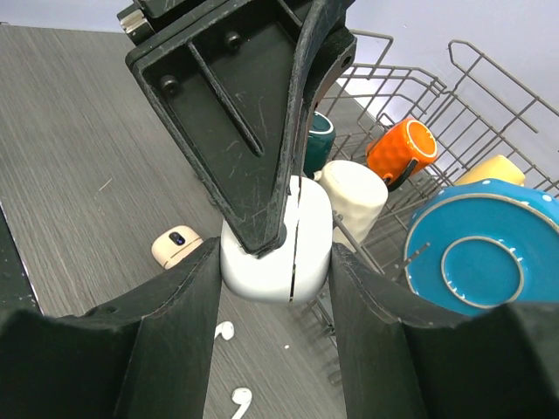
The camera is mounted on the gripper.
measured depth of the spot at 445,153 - 0.70 m
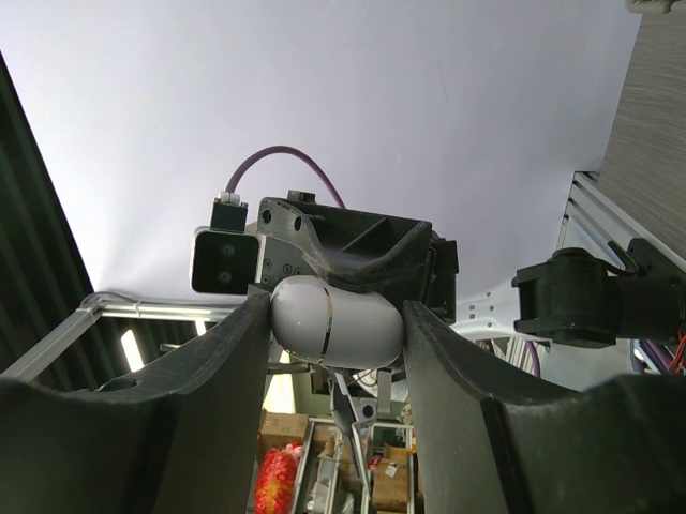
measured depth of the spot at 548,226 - 0.71 m
